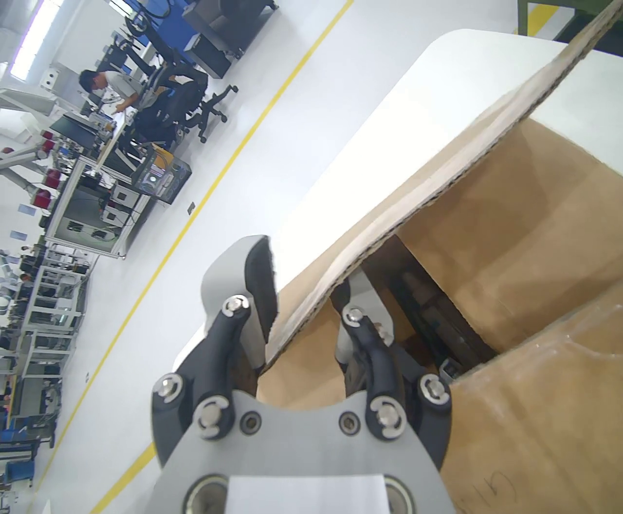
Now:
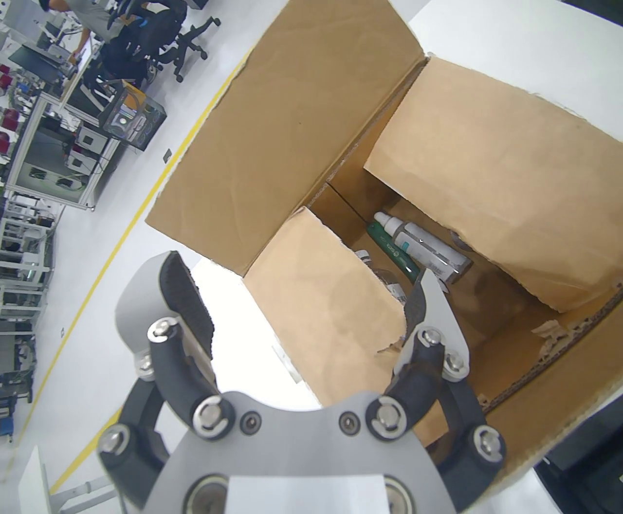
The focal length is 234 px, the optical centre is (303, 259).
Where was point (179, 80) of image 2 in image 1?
[203, 141]
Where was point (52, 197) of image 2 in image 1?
[87, 248]
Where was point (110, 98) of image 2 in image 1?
[141, 160]
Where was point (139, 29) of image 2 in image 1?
[167, 99]
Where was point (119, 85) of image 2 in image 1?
[150, 148]
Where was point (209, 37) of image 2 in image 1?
[228, 103]
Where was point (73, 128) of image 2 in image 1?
[109, 185]
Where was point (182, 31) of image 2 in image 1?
[205, 98]
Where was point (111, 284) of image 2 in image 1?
[135, 329]
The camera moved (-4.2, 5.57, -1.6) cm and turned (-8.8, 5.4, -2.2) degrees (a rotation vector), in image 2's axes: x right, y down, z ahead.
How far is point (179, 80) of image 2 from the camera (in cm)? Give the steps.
Match in image 1: (203, 141)
Lens distortion: too large to triangulate
Depth ~ 212.6 cm
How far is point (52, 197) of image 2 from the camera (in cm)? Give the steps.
Match in image 1: (87, 248)
Lens distortion: too large to triangulate
Depth ~ 251.6 cm
